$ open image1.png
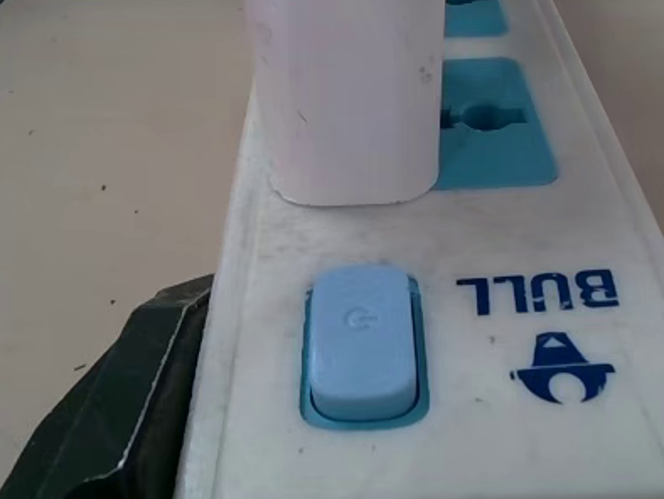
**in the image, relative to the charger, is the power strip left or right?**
Right

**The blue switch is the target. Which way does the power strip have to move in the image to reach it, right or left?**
Left

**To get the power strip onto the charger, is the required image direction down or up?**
Up

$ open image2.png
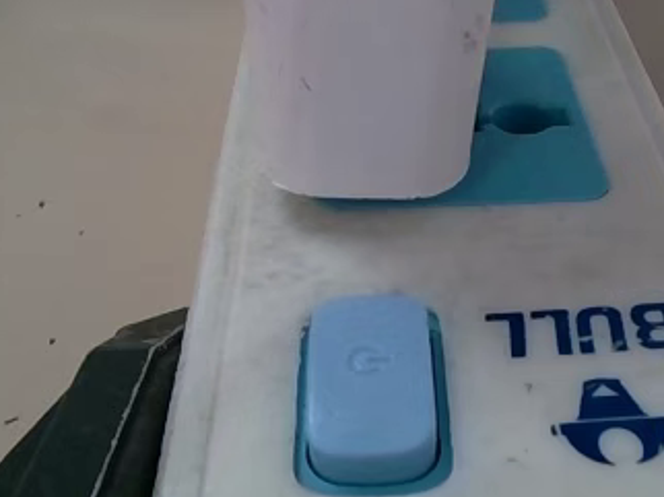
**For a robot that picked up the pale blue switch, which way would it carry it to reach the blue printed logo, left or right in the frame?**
Right

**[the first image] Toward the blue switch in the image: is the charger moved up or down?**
Down

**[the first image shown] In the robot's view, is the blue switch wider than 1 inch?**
No

